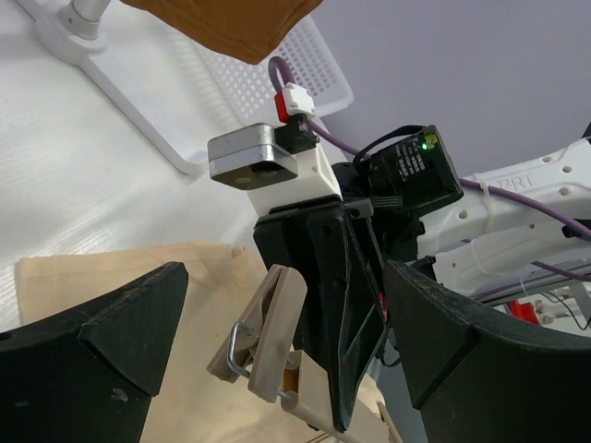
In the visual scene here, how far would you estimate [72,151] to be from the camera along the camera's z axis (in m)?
0.326

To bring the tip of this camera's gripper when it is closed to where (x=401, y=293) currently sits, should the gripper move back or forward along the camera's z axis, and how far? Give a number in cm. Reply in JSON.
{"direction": "back", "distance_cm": 2.6}

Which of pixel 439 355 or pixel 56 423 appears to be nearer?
pixel 56 423

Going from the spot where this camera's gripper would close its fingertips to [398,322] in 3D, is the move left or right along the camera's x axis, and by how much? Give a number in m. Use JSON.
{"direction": "right", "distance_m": 0.042}

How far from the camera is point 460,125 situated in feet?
2.397

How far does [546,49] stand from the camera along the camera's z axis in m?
0.622

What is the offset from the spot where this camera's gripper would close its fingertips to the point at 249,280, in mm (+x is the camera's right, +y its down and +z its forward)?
(-52, 48, 283)

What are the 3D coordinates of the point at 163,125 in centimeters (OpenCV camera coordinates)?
(-15.0, -11.3, 40.1)

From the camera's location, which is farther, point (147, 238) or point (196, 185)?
point (196, 185)

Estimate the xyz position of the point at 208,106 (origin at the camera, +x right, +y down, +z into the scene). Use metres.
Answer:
(-0.126, -0.168, 0.504)

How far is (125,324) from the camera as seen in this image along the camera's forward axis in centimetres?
9.7

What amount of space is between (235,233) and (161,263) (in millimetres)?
116

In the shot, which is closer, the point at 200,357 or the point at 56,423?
the point at 56,423

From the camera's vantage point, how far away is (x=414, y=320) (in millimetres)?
111

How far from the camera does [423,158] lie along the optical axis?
265 millimetres

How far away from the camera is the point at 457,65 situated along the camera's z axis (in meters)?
0.682

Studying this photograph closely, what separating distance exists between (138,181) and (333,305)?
259mm

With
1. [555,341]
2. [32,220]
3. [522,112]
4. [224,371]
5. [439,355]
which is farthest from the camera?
[522,112]

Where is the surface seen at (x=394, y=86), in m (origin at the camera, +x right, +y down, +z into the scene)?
(0.199, -0.289, 0.739)

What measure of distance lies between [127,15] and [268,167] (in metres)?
0.397

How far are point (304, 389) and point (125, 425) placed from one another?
97 mm

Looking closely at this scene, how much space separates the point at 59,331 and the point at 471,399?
0.089m

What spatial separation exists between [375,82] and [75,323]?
77.0cm

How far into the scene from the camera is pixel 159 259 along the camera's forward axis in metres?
0.350

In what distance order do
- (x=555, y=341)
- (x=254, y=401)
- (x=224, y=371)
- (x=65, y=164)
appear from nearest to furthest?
(x=555, y=341) → (x=224, y=371) → (x=65, y=164) → (x=254, y=401)

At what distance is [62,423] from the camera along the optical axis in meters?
0.073

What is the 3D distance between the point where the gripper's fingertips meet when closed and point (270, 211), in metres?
0.094
